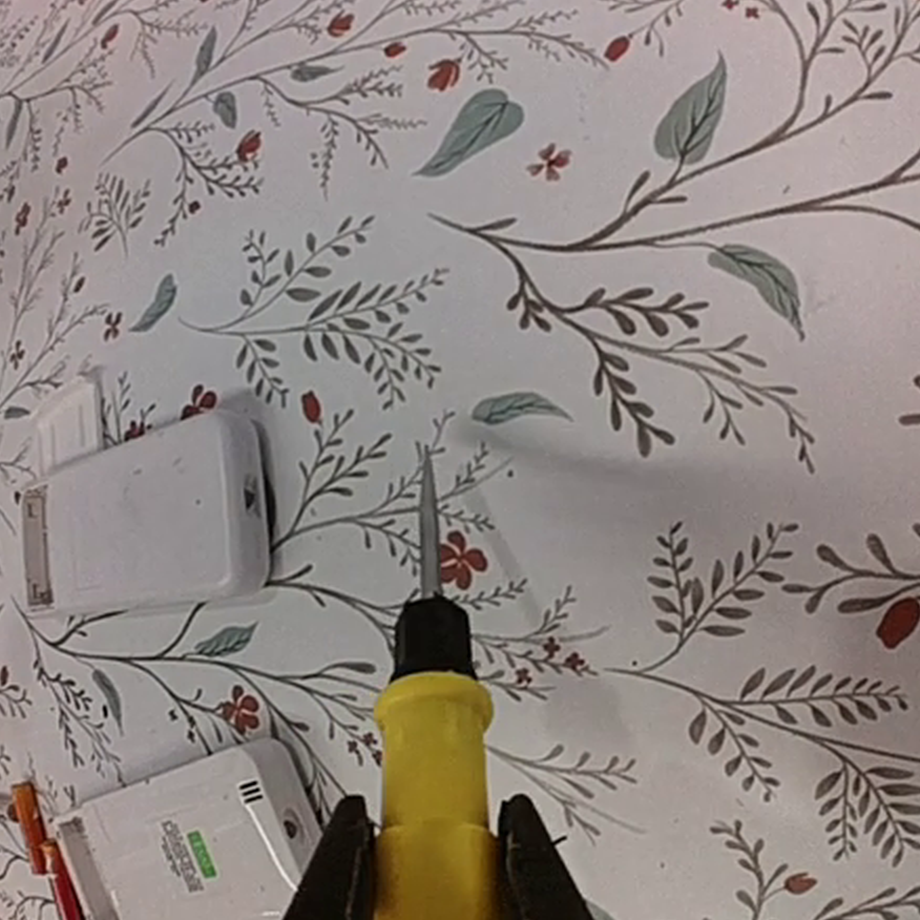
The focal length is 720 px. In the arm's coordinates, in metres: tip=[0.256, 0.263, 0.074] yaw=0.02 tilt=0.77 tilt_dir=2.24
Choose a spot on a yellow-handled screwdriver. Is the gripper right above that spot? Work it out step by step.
Yellow-handled screwdriver: pixel (429, 715)
Where the gripper would land: (437, 825)
Offset right in the image ≈ -0.003 m
Offset up in the image ≈ 0.016 m
Image right, in the arm's axes = (cos(yaw), sin(yaw)) = (cos(0.02), sin(0.02)) = (1.000, 0.020)
Image up, in the arm's axes = (-sin(yaw), cos(yaw)) = (-0.020, 1.000)
Move = offset right × image right + offset up × image up = -0.003 × (1.000, 0.020) + 0.016 × (-0.020, 1.000) = (-0.003, 0.016) m
New position = tip + move = (0.256, 0.263) + (-0.003, 0.016) = (0.253, 0.279) m
Distance to move = √((-0.003)² + 0.016²) = 0.016 m
Lined up (within 0.02 m)? 0.016 < 0.02, so yes
